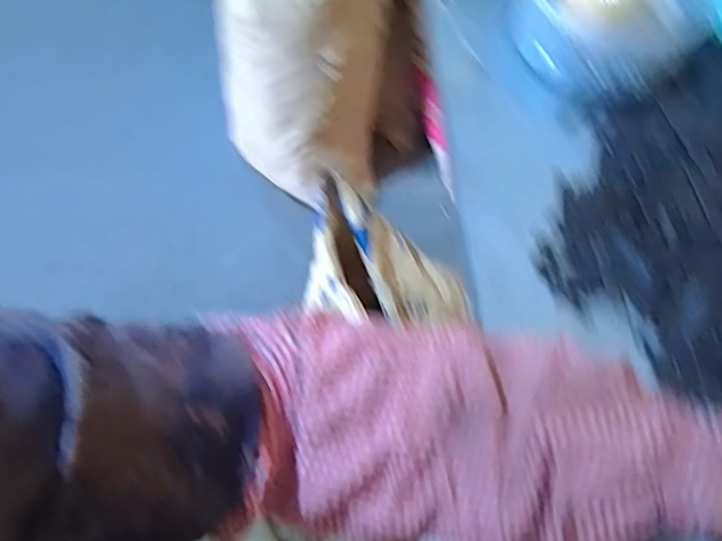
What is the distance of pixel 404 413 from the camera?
28.4 cm

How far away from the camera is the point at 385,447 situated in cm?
28.0

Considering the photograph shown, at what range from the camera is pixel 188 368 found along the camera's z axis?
10.65 inches

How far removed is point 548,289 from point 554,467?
0.532 feet

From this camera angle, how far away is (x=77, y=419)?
221 mm

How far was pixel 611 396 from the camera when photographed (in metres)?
0.27

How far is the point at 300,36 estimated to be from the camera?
1146mm

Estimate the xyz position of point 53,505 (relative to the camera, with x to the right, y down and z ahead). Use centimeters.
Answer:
(-10.5, 8.1, 21.3)

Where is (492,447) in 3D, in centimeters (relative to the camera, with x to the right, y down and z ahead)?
(6.2, 8.3, 27.3)

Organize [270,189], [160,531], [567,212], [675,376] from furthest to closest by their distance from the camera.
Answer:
1. [270,189]
2. [567,212]
3. [675,376]
4. [160,531]

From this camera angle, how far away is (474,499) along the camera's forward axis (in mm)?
272

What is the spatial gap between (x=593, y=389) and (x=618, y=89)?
1.001 feet

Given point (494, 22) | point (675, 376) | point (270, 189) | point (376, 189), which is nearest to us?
point (675, 376)

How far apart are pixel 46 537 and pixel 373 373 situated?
14.7cm

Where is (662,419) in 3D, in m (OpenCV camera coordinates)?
(0.138, 0.068, 0.259)

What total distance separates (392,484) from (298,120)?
1.08 meters

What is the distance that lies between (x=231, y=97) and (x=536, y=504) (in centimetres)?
119.1

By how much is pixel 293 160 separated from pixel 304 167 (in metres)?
0.05

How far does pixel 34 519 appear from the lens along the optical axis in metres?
0.21

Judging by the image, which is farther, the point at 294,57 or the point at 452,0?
the point at 294,57

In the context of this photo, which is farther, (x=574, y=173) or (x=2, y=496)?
(x=574, y=173)

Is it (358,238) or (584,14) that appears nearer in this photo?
(584,14)

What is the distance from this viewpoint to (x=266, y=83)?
1243 mm
